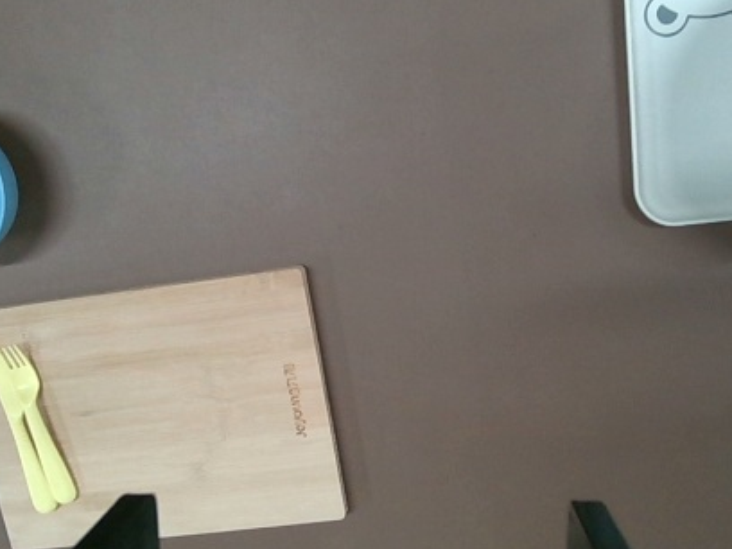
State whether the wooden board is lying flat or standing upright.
Lying flat
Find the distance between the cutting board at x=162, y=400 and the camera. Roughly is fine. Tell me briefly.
I'd say 64 cm.
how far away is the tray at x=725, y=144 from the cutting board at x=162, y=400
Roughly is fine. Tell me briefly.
54 cm or so.
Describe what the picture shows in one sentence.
A wooden board with a yellow fork and another yellow utensil on it lies on a brown surface, with part of a pale tray at the upper right and the edge of a blue object at the left.
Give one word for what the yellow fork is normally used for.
Eating
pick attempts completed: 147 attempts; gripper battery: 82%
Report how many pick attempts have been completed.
147 pick attempts have been completed.
